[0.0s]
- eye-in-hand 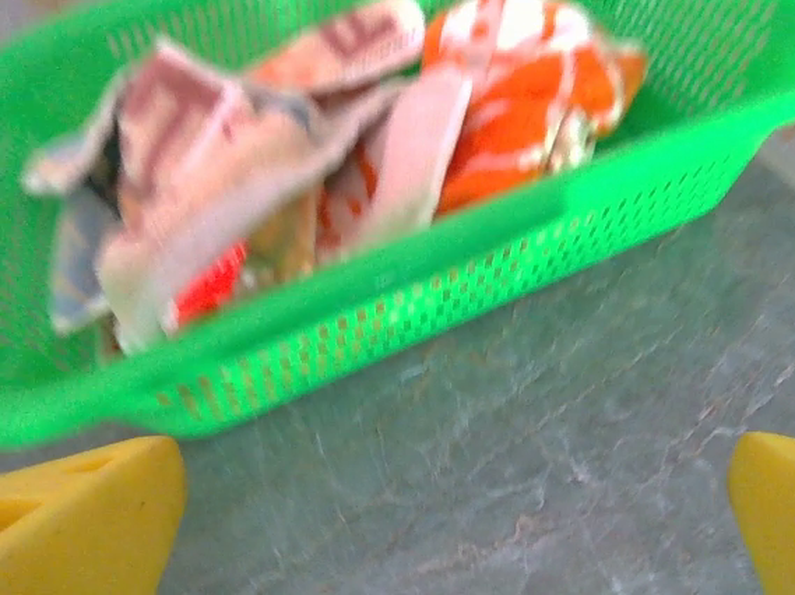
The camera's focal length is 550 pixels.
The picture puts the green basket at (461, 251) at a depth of 16.7 cm.
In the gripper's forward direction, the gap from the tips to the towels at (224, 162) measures 12.8 cm.
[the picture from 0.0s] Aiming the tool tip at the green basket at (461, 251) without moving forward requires 0.2 cm right and 0.0 cm up.
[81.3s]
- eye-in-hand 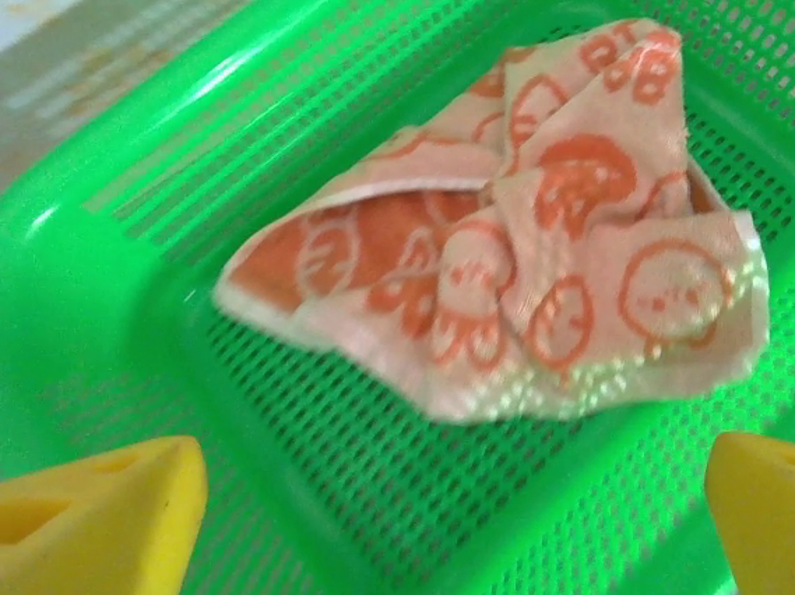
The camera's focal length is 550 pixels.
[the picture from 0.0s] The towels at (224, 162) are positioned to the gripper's left.
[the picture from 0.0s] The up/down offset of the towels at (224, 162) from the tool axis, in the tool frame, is 1.5 cm up.
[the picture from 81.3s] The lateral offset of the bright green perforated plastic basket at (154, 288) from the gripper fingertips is 14.6 cm left.
